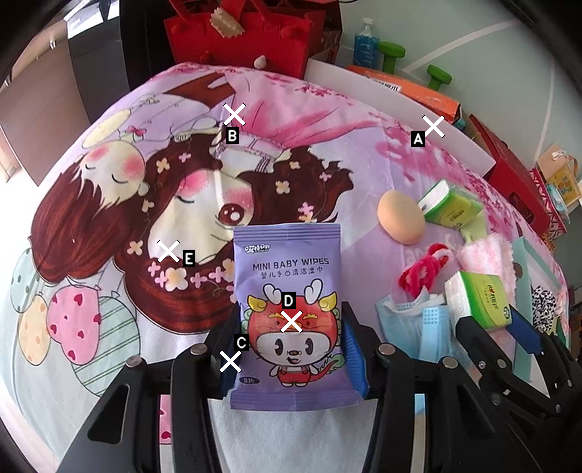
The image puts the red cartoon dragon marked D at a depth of 0.100 m.
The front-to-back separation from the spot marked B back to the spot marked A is 0.081 m.
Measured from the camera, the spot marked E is 0.138 m away.
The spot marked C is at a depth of 0.079 m.
